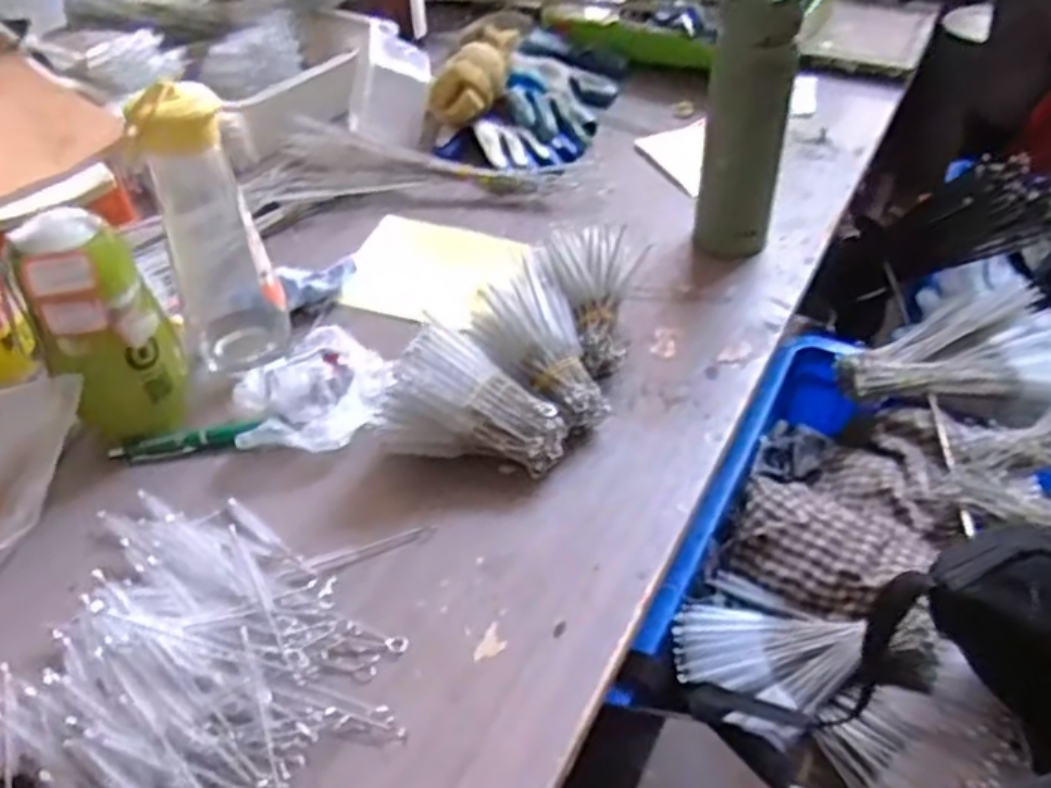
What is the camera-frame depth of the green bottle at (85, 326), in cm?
55.7
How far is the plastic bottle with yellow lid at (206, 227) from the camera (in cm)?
61.1
